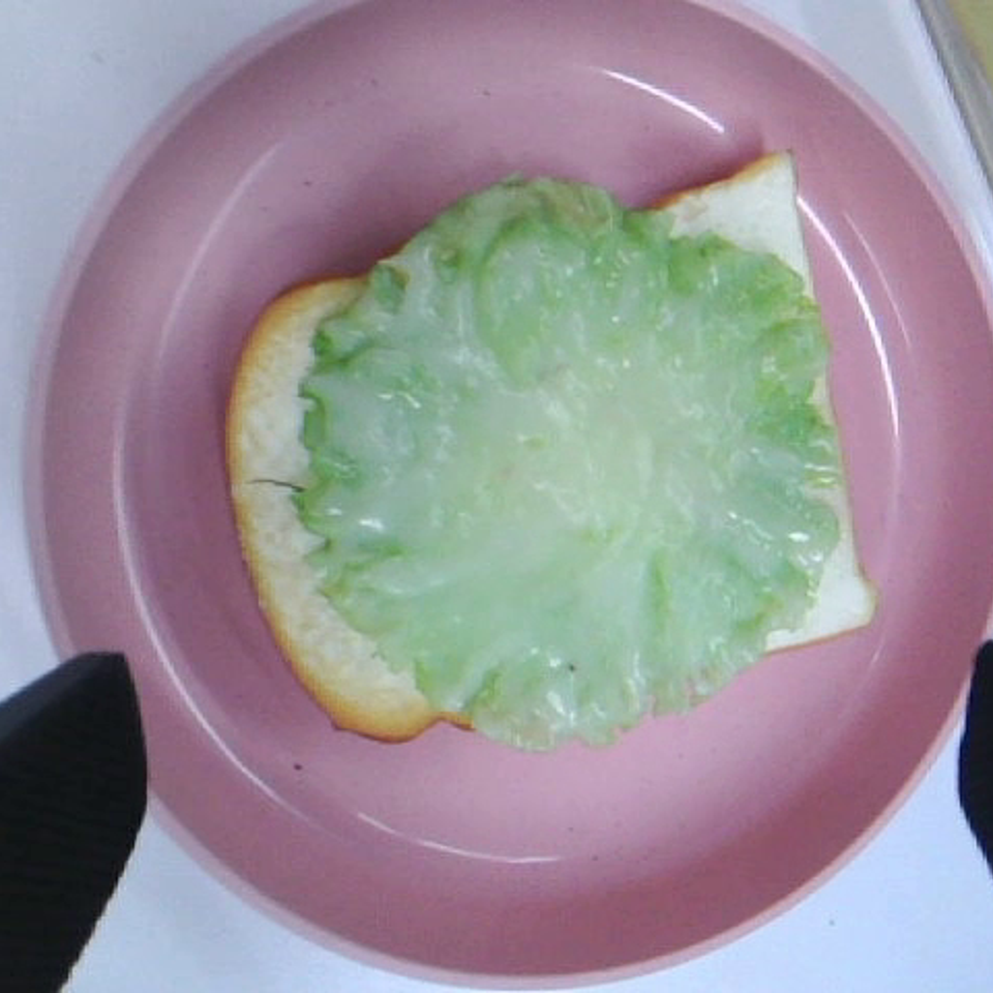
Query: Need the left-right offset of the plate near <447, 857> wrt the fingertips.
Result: Roughly 2.2 cm to the left for the plate near <447, 857>.
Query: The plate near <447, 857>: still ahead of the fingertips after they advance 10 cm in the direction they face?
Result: No.
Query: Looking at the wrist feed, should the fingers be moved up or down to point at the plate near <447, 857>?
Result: Move down in the image.
